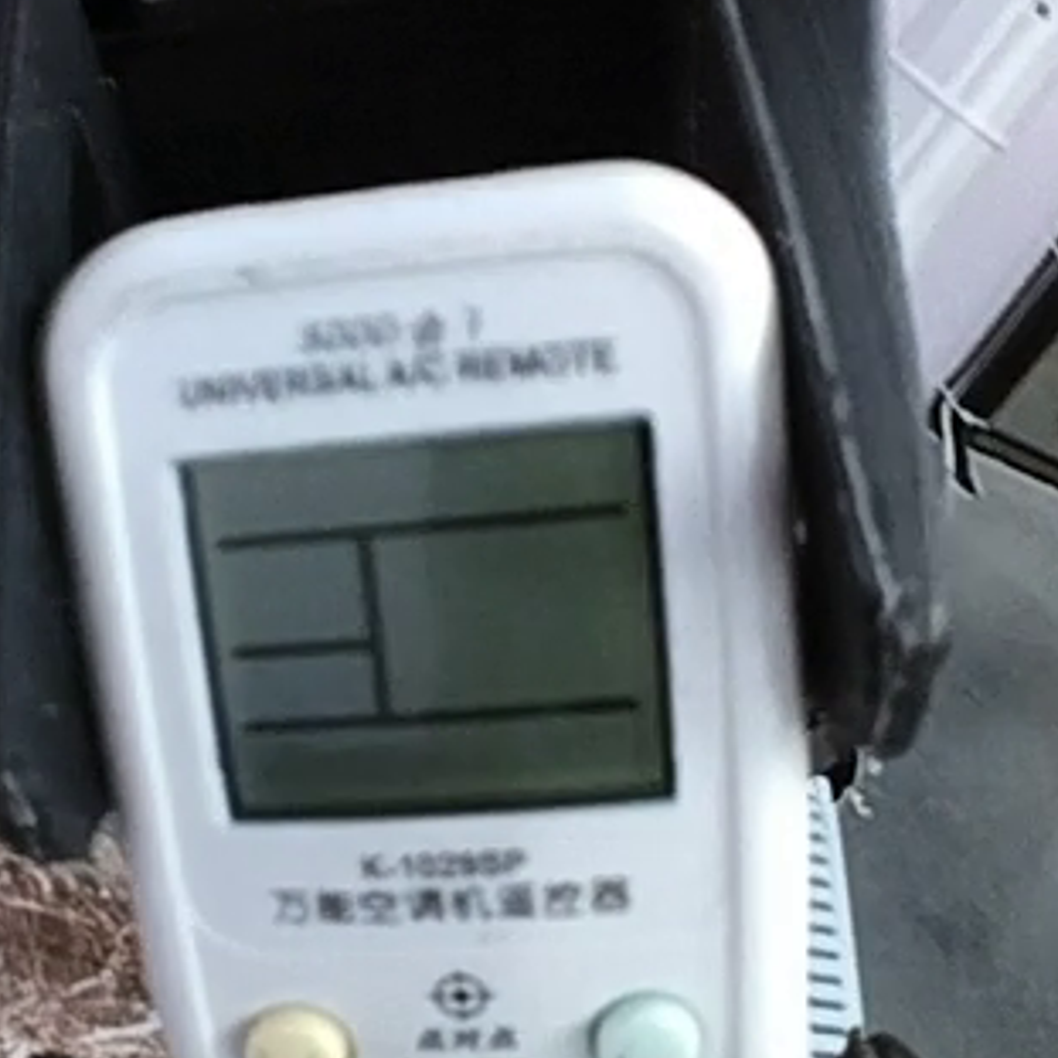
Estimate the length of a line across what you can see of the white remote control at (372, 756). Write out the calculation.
Actual size ≈ 4.7 cm
Opposite edges: (117, 775), (805, 726)
Size in pixels = √((805 − 117)² + (775 − 726)²) = 690 px
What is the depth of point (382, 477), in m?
0.072
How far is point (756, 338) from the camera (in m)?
0.069
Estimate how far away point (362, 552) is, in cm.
7.3
